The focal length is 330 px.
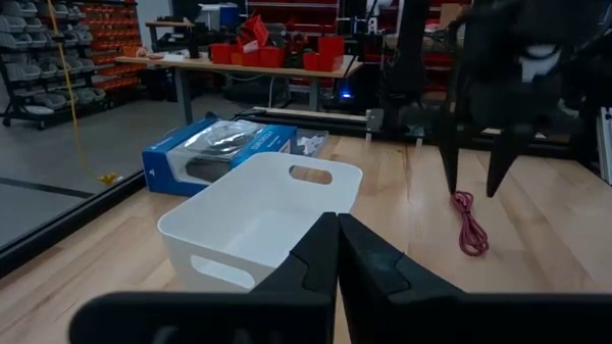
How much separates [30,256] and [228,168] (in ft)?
0.764

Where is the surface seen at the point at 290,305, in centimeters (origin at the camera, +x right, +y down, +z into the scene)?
(-0.2, 1.4, 3.5)

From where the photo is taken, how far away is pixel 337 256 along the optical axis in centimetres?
8.0

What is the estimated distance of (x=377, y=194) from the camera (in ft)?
1.650

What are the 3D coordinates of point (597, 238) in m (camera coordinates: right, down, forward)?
(0.367, 0.084, 0.405)

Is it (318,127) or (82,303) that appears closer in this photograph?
(82,303)

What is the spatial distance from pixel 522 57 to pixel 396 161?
35.4 cm

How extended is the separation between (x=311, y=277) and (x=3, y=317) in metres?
0.355

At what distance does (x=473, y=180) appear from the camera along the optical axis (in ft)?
1.829

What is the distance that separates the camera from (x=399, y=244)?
390mm

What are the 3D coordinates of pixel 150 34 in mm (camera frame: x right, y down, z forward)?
(-2170, -1921, 4630)

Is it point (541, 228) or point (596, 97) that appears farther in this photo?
point (596, 97)

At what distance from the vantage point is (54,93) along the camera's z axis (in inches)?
152.35

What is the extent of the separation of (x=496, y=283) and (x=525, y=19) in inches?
9.77

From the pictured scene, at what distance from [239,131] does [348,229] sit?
1.613 feet

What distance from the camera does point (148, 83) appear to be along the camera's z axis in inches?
188.44

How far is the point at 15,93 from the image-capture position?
3590 millimetres

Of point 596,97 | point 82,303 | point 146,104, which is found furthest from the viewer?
point 146,104

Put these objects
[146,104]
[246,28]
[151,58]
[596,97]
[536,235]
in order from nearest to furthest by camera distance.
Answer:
[536,235]
[596,97]
[246,28]
[151,58]
[146,104]

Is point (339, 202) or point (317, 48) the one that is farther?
point (317, 48)

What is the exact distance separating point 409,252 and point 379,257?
1.077ft

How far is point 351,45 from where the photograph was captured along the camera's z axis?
2.744 m

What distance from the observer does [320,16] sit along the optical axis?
432.7 cm
